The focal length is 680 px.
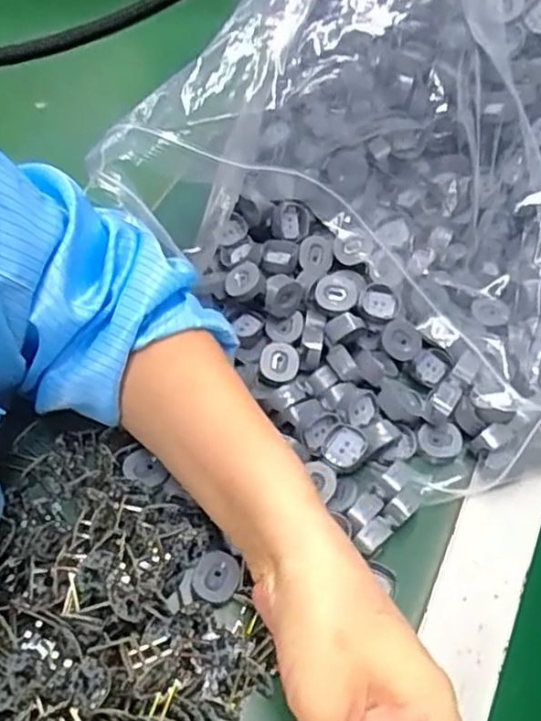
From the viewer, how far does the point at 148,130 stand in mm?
340

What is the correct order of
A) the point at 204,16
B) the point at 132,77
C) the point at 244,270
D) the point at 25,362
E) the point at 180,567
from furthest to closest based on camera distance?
the point at 132,77 > the point at 204,16 > the point at 244,270 > the point at 180,567 > the point at 25,362

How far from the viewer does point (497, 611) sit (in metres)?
0.39

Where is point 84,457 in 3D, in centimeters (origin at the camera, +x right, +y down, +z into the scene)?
(-11.5, 6.0, 42.2)

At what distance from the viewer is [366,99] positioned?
0.49 metres

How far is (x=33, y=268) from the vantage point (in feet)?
1.08

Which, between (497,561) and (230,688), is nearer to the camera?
(230,688)

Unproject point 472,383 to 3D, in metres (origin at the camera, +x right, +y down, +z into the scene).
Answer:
(0.132, 0.015, 0.438)

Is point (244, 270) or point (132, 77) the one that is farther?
point (132, 77)

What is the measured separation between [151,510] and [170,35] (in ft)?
3.82

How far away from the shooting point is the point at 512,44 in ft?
1.56

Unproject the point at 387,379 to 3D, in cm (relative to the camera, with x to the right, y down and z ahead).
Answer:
(7.6, 1.2, 43.8)

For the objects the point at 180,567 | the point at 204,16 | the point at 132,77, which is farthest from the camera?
the point at 132,77

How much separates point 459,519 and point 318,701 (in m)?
0.19

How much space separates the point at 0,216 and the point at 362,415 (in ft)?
0.78

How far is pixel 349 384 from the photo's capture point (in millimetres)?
435

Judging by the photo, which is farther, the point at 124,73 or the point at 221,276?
the point at 124,73

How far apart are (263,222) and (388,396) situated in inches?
6.12

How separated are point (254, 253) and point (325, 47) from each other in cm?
15.1

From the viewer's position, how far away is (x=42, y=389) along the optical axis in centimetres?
37.0

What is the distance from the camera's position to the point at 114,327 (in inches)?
14.05

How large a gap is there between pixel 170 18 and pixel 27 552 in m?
1.17

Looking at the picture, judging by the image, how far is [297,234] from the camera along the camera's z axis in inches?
19.53
